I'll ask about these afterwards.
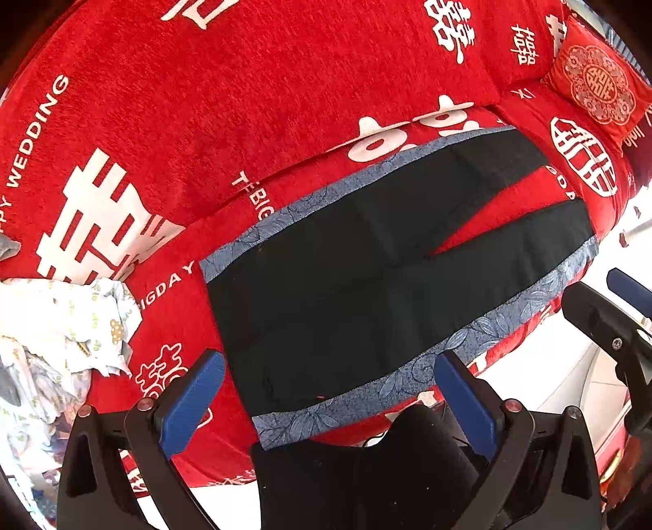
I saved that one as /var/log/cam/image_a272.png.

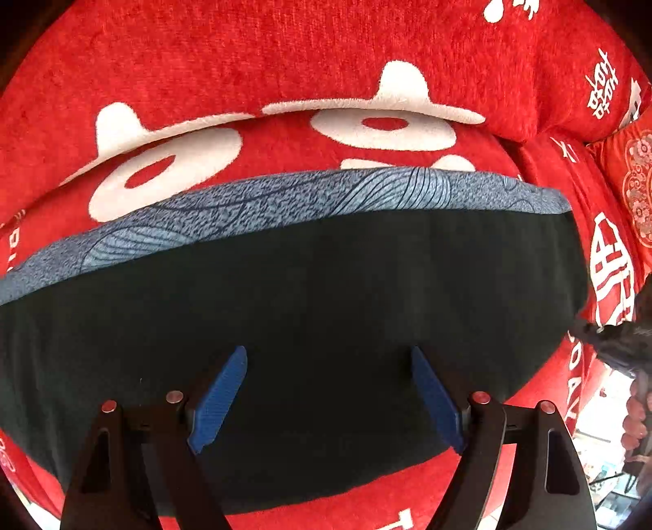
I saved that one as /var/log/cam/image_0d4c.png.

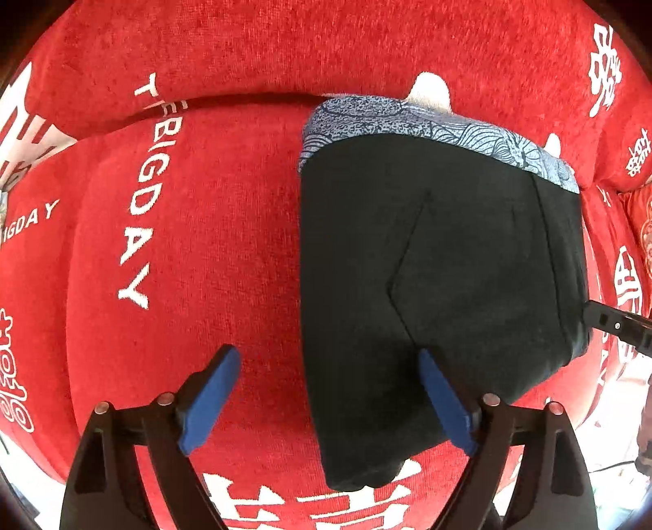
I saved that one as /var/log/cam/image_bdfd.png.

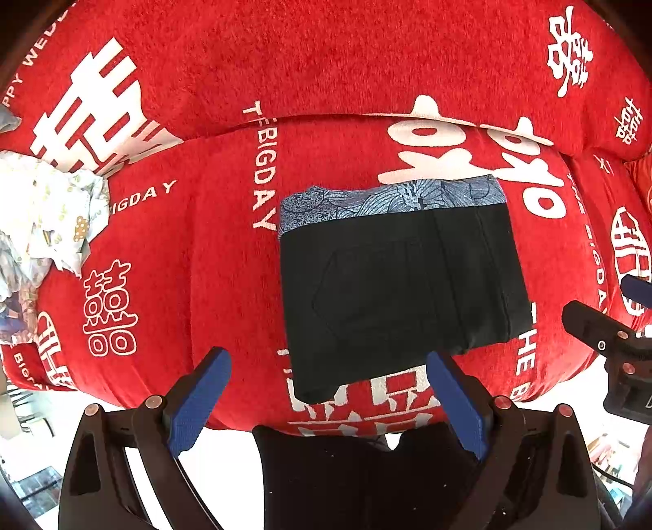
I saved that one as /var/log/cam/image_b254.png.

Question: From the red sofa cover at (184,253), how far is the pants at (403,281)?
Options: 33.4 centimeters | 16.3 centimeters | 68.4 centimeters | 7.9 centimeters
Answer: 33.4 centimeters

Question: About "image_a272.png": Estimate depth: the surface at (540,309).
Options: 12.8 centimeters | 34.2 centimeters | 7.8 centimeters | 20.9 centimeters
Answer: 34.2 centimeters

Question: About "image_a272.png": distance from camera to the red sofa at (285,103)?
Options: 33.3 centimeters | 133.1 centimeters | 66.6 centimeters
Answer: 33.3 centimeters

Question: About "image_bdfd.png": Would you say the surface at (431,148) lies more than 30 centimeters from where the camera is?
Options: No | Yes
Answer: No

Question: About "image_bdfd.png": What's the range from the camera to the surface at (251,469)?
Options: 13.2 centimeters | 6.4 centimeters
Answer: 13.2 centimeters

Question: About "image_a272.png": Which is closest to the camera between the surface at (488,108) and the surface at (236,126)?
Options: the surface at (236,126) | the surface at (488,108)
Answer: the surface at (236,126)

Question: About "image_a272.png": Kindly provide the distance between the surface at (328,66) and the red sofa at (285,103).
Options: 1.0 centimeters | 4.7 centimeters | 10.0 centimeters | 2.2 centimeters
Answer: 10.0 centimeters

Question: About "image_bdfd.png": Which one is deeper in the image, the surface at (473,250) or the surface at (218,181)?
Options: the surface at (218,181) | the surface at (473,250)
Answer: the surface at (218,181)

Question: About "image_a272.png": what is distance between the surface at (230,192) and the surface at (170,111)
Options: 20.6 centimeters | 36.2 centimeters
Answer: 20.6 centimeters

